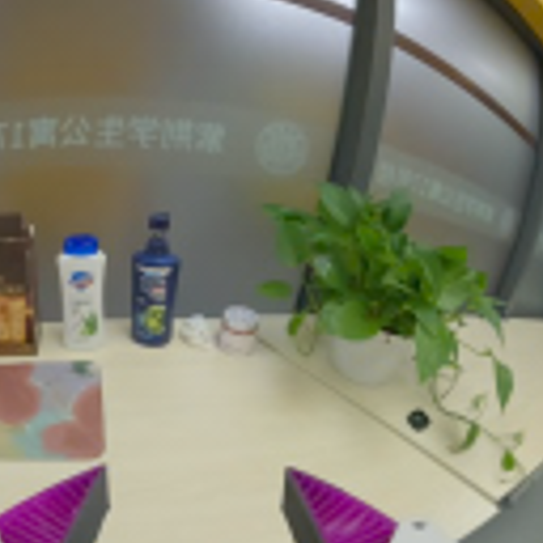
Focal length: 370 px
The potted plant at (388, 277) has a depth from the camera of 49.6 centimeters.
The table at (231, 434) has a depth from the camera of 50.1 centimeters.
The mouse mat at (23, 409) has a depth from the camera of 42.1 centimeters.
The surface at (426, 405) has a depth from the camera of 68.2 centimeters.
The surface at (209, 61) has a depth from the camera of 65.1 centimeters.
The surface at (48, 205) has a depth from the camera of 64.2 centimeters.
